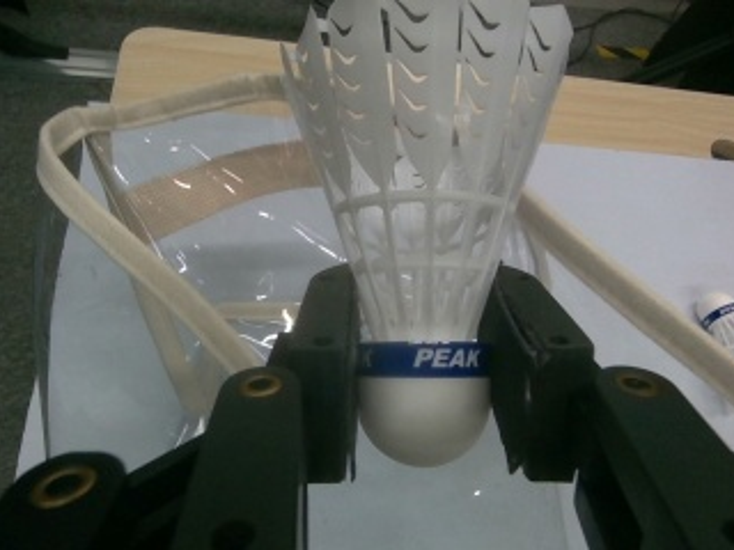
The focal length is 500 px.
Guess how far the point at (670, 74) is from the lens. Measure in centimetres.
137.7 centimetres.
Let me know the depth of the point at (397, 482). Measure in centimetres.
27.0 centimetres.
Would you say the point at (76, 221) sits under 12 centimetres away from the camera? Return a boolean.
False
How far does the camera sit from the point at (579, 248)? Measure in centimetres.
13.1 centimetres.
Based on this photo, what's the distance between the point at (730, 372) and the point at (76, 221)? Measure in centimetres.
18.3 centimetres.
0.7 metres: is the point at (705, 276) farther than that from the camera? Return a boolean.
False
